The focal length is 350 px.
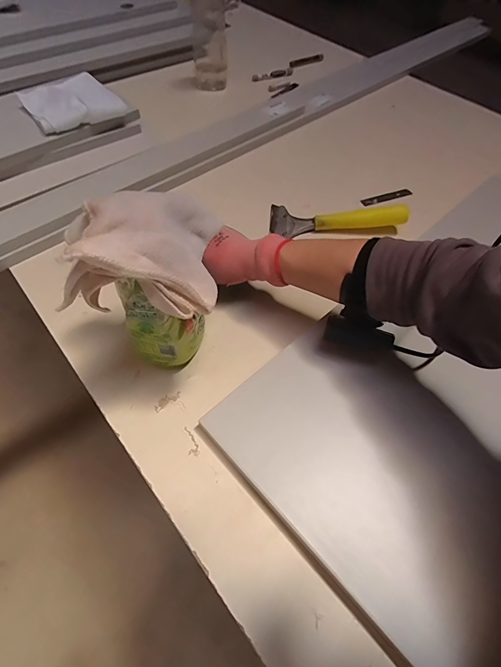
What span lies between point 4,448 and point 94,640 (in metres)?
0.64

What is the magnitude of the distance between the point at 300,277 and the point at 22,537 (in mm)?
1088

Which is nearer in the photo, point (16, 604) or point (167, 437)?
point (167, 437)

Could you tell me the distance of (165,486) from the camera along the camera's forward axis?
1.119 feet

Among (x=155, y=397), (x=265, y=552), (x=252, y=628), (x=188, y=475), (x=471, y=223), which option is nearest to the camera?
(x=252, y=628)

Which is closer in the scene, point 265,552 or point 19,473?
point 265,552

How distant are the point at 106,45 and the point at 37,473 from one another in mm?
1165

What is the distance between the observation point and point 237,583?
0.977 ft

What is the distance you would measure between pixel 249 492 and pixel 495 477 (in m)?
0.24

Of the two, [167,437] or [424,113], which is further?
[424,113]

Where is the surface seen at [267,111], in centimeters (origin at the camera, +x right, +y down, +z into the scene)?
(3.4, -44.2, 69.6)

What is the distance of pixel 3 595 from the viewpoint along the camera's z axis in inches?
34.42

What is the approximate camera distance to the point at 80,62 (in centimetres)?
77.0

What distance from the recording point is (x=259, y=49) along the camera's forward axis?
3.930 ft

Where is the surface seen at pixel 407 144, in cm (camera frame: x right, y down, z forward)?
(45.5, -55.0, 101.3)

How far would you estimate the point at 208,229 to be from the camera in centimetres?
32.8

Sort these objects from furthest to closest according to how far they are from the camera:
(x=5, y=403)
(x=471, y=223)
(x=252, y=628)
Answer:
1. (x=5, y=403)
2. (x=471, y=223)
3. (x=252, y=628)

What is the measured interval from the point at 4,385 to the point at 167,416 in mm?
1334

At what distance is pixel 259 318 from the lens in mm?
457

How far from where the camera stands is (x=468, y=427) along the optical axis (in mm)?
366

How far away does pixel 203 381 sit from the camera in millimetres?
400

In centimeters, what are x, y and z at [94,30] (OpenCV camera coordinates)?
(-36.3, -70.5, 81.2)

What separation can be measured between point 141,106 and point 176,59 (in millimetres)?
171
